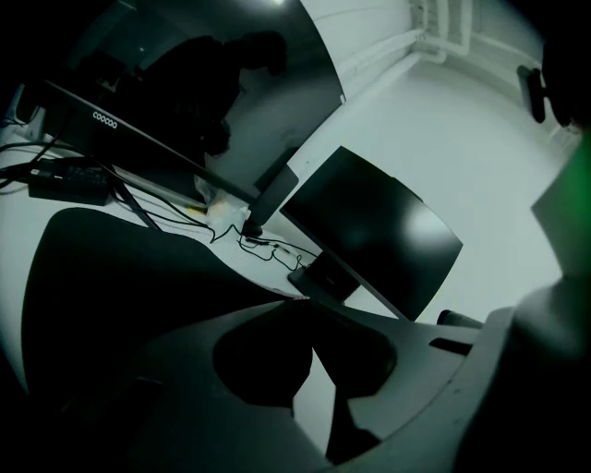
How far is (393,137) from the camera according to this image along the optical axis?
61.4 cm

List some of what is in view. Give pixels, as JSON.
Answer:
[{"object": "desk mat", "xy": [101, 276]}]

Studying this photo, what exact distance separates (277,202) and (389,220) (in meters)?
0.38

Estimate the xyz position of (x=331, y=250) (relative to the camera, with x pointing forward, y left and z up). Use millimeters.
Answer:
(385, -93, -44)

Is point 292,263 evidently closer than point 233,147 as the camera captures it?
No

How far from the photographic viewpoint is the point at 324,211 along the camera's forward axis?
406 mm

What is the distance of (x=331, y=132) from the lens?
1.706ft

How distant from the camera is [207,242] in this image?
247 mm

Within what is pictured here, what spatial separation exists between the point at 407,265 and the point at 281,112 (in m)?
0.48

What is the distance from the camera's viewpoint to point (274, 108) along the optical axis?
19.7cm

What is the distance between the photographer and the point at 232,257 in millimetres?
273

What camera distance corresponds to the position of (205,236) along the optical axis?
257 millimetres

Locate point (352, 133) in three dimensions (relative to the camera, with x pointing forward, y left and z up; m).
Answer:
(0.687, -0.320, 0.602)

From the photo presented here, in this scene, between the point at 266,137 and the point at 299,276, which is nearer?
the point at 266,137

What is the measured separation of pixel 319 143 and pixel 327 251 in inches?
18.06

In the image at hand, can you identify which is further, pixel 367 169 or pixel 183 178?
pixel 367 169

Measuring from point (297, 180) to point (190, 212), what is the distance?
36.2 cm

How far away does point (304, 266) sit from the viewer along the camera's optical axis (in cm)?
50.1
